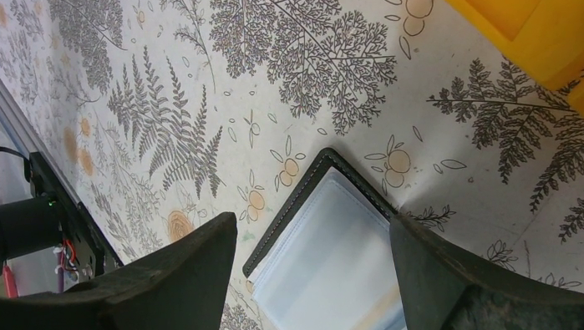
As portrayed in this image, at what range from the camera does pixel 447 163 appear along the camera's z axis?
0.13 m

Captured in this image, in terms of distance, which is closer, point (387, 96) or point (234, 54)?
point (387, 96)

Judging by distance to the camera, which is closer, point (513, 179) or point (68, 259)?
point (513, 179)

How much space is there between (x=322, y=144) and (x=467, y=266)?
0.325ft

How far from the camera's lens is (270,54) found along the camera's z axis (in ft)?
0.61

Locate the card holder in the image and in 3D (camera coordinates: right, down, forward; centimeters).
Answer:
(333, 262), at (2.1, 4.9, 18.0)

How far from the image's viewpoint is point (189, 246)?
105 mm

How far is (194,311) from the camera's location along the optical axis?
99 millimetres

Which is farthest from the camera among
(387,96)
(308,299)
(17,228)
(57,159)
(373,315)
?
(57,159)

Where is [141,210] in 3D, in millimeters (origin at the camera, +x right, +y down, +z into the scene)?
(-131, 40, 323)

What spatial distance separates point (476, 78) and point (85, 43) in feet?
1.10

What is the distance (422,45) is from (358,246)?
9.2 centimetres

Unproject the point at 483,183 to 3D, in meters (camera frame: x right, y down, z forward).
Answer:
(0.070, 0.007, 0.127)

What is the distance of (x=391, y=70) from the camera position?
143mm

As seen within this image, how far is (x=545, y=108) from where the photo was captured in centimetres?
11.0

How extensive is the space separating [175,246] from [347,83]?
98mm

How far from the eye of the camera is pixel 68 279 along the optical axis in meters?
0.51

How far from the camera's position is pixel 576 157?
4.18 inches
